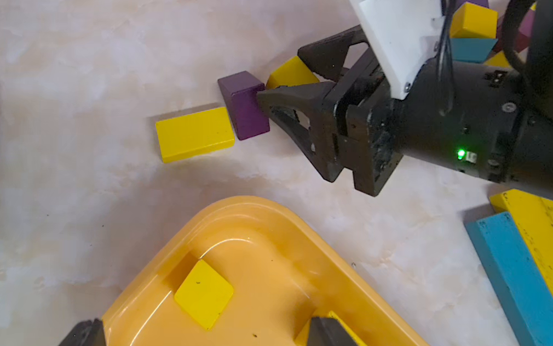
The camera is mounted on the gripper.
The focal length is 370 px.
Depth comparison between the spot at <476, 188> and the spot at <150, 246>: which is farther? Of the spot at <476, 188> and the spot at <150, 246>, the more remote from the camera is the spot at <476, 188>.
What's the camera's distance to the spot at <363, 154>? The range from the camera to the spot at <363, 154> is 224mm.
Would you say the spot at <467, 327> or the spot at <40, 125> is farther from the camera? As for the spot at <467, 327> and the spot at <40, 125>, the farther away is the spot at <467, 327>.
